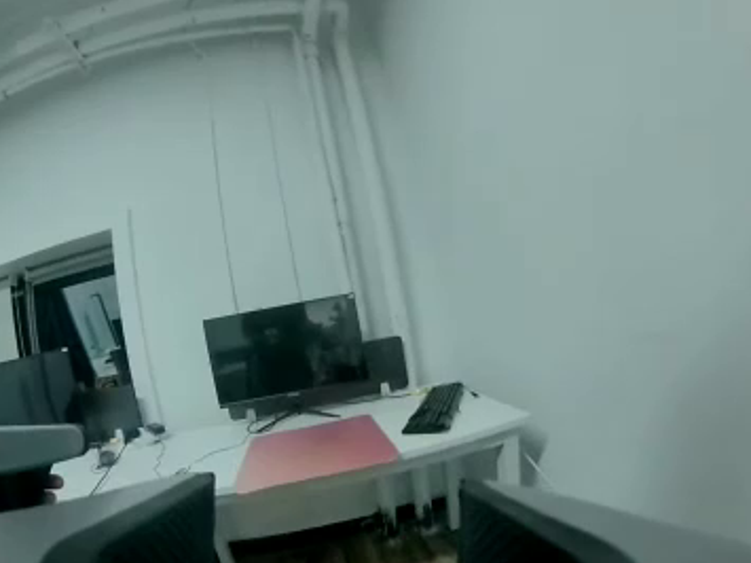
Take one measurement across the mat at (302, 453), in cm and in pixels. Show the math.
True size ≈ 45.4 cm
Edge pixels: (241, 466), (386, 437)
Size in the image = √((386 - 241)² + (466 - 437)²) = 148 px
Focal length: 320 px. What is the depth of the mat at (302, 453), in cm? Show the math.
Depth = focal length × true size / size in the image = 320 × 45.4 / 148 = 98.2 cm
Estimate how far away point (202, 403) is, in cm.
146.4
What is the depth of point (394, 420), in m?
1.099
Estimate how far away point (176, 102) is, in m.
1.463
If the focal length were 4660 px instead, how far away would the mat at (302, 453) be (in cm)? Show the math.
Depth = focal length × true size / size in the image = 4660 × 45.4 / 148 = 1429.5 cm
